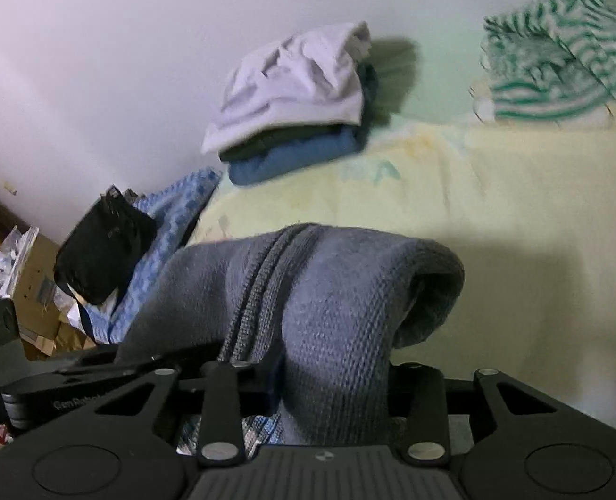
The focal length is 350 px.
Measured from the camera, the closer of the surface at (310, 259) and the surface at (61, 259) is the surface at (310, 259).
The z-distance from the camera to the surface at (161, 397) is 7.4 cm.
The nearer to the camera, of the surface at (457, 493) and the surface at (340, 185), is the surface at (457, 493).
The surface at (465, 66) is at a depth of 39.6 cm.
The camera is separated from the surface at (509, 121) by 29.1 cm.
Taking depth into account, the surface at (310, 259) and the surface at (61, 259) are 78.5 cm apart.
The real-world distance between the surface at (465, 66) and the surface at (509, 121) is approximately 16.1 cm.
